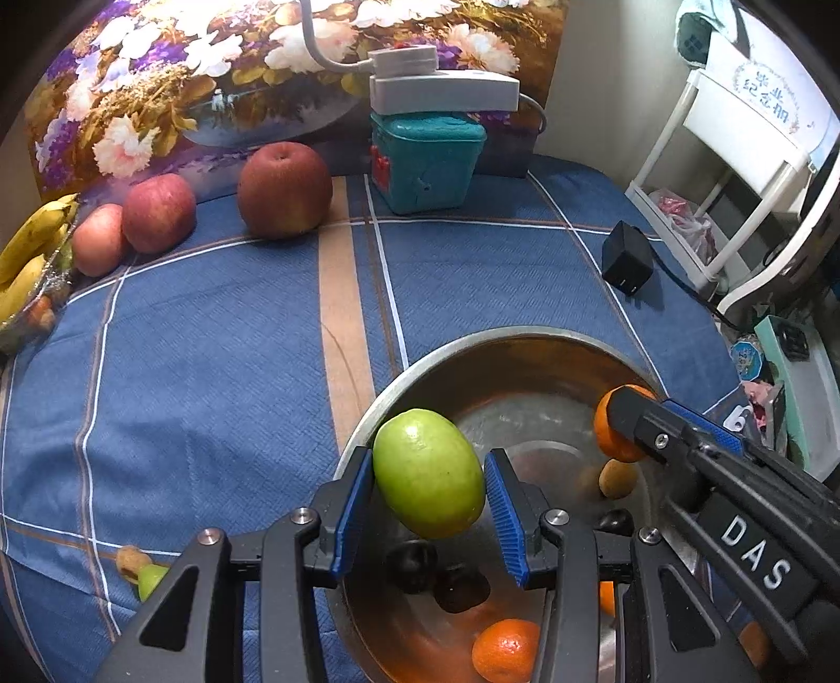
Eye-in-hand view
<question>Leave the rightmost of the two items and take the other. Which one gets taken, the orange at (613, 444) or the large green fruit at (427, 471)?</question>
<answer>the large green fruit</answer>
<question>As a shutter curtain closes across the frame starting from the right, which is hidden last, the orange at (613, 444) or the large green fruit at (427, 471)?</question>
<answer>the large green fruit</answer>
